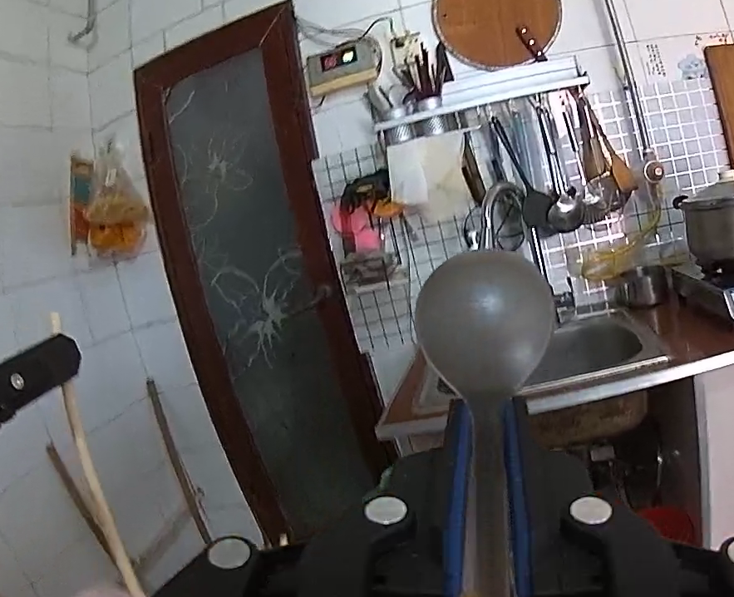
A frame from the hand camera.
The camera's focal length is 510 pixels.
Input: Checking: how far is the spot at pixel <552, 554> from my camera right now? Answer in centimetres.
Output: 7 centimetres
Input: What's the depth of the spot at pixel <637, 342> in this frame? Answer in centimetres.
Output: 97 centimetres
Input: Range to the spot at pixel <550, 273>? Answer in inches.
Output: 51 inches
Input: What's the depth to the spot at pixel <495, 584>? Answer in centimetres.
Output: 10 centimetres
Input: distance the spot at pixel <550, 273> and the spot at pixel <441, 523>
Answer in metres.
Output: 1.32 metres
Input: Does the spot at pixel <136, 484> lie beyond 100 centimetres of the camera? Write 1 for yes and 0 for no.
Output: 1
